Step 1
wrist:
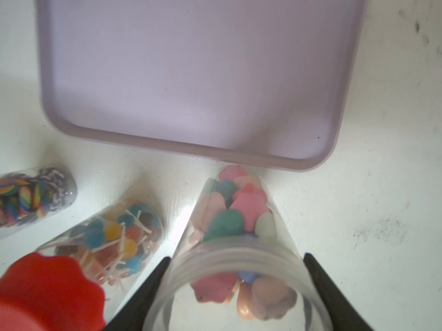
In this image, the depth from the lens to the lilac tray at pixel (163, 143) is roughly 20.4 cm.
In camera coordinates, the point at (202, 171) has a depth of 20.9 cm.
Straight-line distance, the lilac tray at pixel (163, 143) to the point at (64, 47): 13.5 cm.
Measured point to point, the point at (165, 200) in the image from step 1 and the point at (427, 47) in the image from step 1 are 30.3 cm apart.
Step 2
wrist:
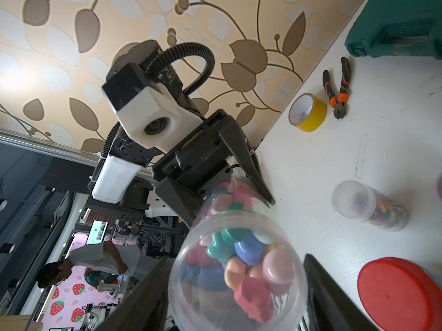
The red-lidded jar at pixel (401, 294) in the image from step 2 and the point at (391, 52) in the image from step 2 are 39.4 cm apart.
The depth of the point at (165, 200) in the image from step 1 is 22.2 cm.
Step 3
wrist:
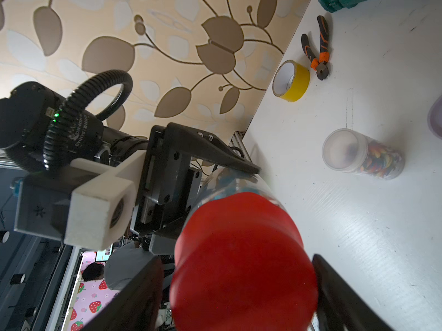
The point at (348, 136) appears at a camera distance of 23.2 cm.
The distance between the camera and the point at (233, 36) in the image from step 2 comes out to 54.9 cm.
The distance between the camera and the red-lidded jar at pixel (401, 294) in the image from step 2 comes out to 17.9 cm.
